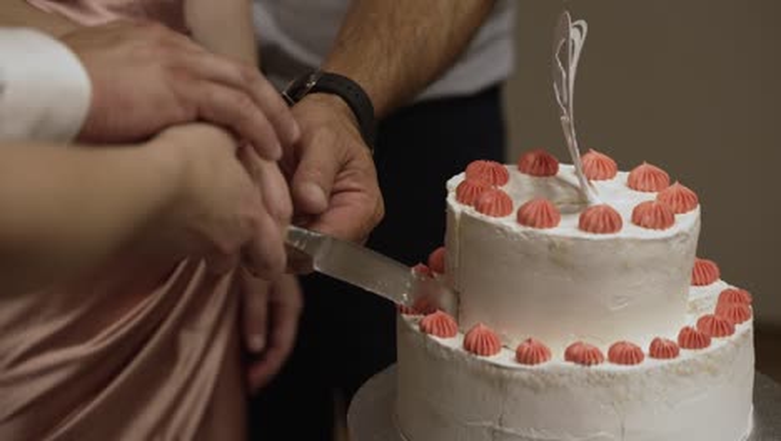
Operator: i need the depth for the silver feather cake topper at (x=566, y=89)
(in m)
Robot: 1.29 m
Operator: Quick one: depth of the cake top tier at (x=564, y=201), in m?
Robot: 1.31 m
Operator: Range to the wristwatch at (x=339, y=91), in m?
Robot: 1.48 m
